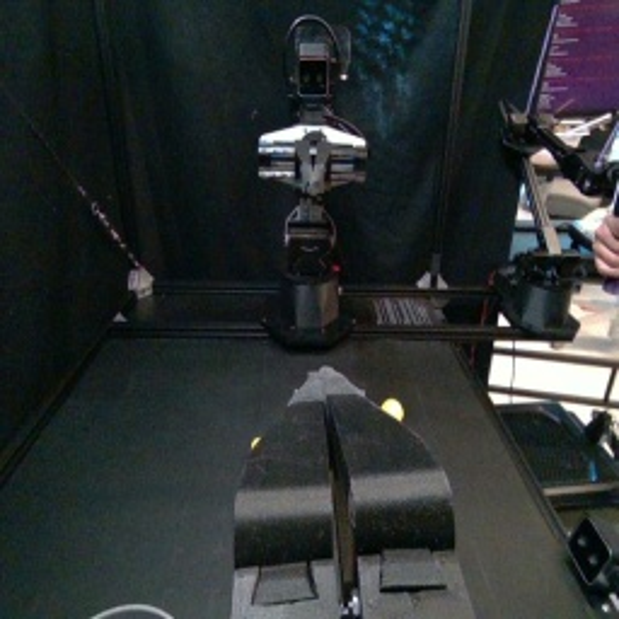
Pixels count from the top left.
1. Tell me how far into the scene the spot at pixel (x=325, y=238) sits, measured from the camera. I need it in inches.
30.6in
